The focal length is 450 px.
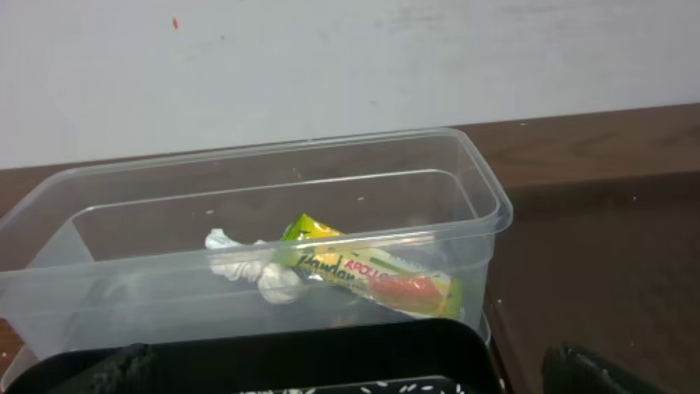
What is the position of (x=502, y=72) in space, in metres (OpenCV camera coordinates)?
(0.195, -0.159, 0.579)

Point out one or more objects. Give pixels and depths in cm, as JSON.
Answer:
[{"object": "black tray", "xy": [320, 353], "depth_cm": 27.5}, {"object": "tub", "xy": [251, 181], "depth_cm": 35.9}]

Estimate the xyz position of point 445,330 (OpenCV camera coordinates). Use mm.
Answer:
(57, 79, 265)

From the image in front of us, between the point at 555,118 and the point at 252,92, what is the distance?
402 millimetres

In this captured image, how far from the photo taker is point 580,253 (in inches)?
14.40

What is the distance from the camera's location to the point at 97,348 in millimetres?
268

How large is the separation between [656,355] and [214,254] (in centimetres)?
27.4

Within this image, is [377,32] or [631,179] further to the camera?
[377,32]

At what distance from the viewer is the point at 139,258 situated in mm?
240

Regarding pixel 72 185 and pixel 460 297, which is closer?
pixel 460 297

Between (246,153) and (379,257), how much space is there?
160 millimetres

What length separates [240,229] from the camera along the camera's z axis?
380 mm

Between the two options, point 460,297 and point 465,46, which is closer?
point 460,297

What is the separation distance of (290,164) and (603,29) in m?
0.448

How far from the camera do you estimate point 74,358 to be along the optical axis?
0.268 meters

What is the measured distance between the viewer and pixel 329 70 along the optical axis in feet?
1.891

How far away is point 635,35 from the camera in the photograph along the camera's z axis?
55.7 cm

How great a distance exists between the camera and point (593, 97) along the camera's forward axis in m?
0.594
